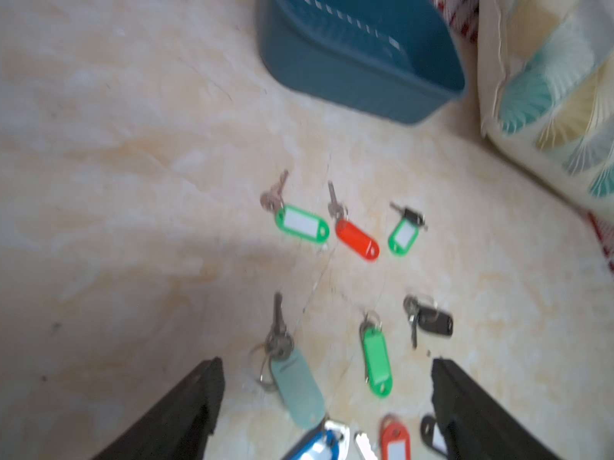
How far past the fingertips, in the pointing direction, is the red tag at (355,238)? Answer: 144 mm
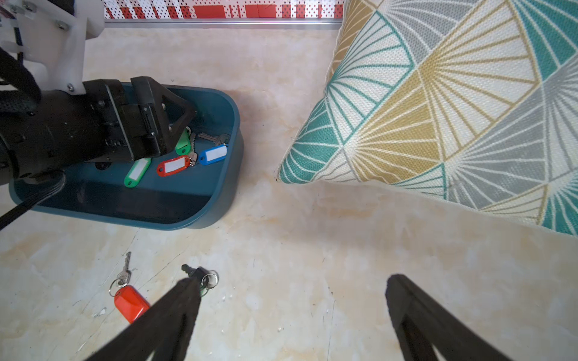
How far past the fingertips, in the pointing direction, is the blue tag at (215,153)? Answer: 211 mm
